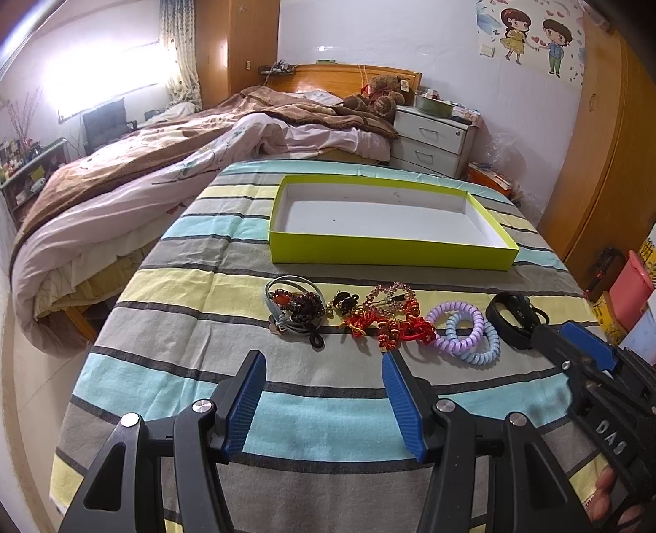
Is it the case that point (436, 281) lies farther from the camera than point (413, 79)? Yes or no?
No

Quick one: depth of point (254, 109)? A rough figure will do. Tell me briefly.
Roughly 161 centimetres from the viewpoint.

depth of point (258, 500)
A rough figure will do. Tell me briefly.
9 centimetres, roughly.

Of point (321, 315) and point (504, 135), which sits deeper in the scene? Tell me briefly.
Point (504, 135) is more distant.

